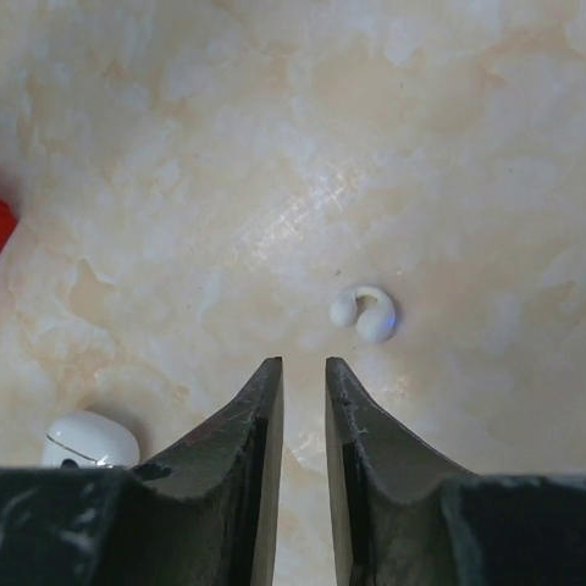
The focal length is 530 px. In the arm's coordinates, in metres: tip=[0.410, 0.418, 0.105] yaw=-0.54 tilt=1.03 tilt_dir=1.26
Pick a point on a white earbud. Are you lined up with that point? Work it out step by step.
White earbud: at (374, 326)
Where the gripper would land if lowered vertically: (376, 365)
Gap right in the image ≈ 0.001 m
Gap up in the image ≈ 0.017 m
Image right, in the arm's axes = (cos(yaw), sin(yaw)) = (cos(-0.54), sin(-0.54)) = (0.858, -0.514)
Image up, in the arm's axes = (-sin(yaw), cos(yaw)) = (0.514, 0.858)
Move = gap right * image right + gap up * image up = 0.001 * (0.858, -0.514) + 0.017 * (0.514, 0.858) = (0.010, 0.014) m
New position = tip + move = (0.410, 0.418) + (0.010, 0.014) = (0.420, 0.432) m
Length of the move = sqrt(0.010^2 + 0.014^2) = 0.017 m
Lined up (within 0.02 m)? 0.017 < 0.02, so yes
